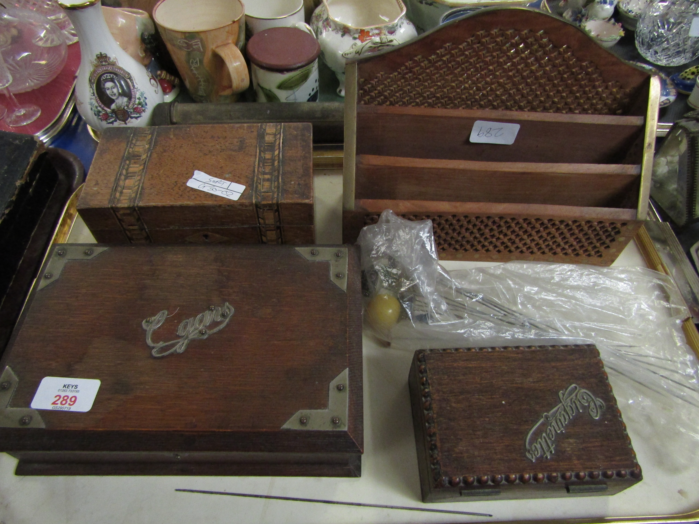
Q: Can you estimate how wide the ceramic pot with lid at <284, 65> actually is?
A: I'd estimate 79 mm.
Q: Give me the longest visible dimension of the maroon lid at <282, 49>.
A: Estimated 78 mm.
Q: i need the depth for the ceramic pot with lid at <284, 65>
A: Approximately 635 mm.
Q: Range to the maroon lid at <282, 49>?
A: Its depth is about 647 mm.
